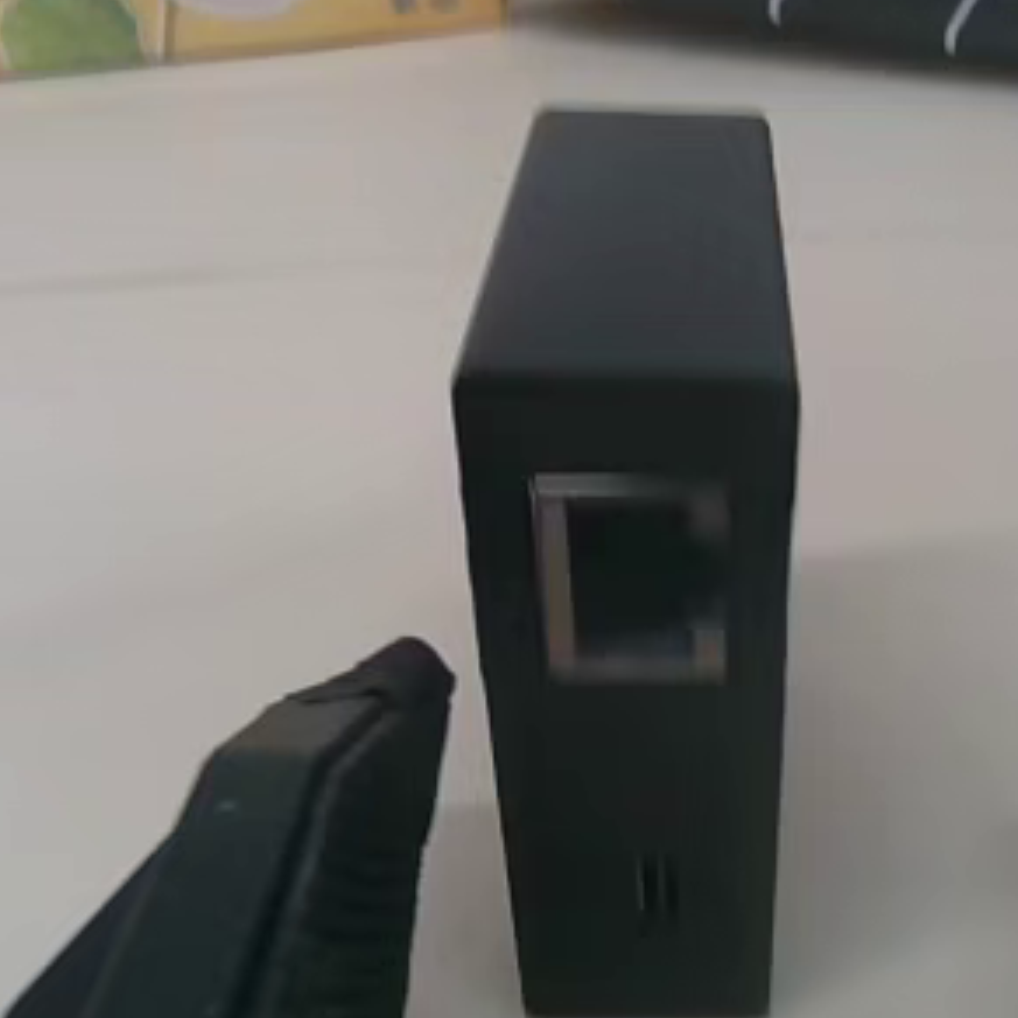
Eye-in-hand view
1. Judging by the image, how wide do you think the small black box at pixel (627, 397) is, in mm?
About 18 millimeters
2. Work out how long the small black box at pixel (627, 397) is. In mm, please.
About 72 millimeters
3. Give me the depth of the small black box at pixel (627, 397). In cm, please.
About 7.6 centimeters
